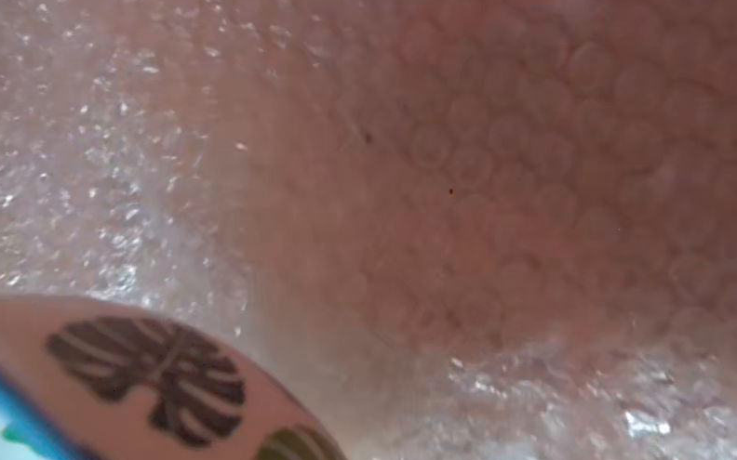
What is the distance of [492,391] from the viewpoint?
5.92 inches

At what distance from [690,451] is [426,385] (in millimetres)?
62

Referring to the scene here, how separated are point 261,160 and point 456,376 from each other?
0.248 feet

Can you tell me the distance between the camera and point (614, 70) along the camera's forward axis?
0.132 meters

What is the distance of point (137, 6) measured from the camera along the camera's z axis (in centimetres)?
19.0

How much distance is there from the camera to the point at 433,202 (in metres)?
0.154

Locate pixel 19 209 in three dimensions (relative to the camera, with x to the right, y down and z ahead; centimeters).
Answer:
(-11.8, -0.6, 22.2)

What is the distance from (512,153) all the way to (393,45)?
0.039m

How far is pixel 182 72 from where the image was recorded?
18.4 cm

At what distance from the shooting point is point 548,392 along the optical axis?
144mm

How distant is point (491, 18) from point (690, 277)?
69mm

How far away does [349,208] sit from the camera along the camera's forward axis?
16.4cm

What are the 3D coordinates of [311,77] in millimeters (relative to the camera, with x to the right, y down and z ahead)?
(-14, -37, 165)

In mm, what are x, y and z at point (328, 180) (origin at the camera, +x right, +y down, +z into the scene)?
(-10, -12, 166)

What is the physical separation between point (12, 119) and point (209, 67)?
84 millimetres

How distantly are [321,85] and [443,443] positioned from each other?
0.301 ft

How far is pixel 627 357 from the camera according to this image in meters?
0.136

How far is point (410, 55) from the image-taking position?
0.501 ft
